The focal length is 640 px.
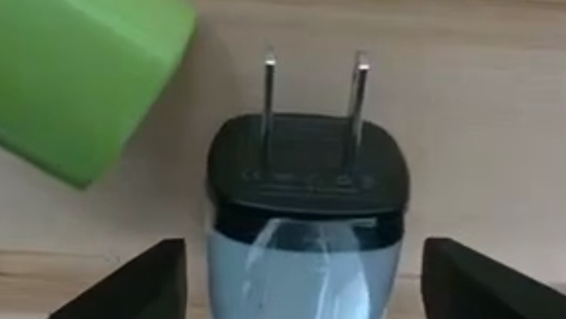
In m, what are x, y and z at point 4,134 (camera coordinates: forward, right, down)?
(0.079, -0.035, -0.003)

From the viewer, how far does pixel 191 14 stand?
8.4cm

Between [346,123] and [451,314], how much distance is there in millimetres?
33

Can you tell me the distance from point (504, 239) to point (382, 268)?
0.141 ft

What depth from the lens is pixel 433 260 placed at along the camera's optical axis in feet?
0.339

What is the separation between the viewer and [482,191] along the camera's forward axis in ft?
0.384

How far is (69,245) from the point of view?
0.402 ft

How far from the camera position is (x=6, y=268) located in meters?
0.126

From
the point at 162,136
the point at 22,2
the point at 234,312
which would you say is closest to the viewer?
the point at 22,2

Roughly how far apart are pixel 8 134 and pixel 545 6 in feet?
0.268

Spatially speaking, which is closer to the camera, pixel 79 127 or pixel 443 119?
pixel 79 127

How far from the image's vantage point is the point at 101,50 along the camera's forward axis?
0.074 m

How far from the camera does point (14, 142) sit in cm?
7.9

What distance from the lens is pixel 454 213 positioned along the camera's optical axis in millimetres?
119

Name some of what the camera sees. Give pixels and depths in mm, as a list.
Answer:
- small charger plug (309, 260): 86 mm

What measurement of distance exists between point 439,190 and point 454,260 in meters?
0.023

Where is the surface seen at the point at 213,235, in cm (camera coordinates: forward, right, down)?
(8.8, -1.0, 1.0)

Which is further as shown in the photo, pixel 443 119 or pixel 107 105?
pixel 443 119
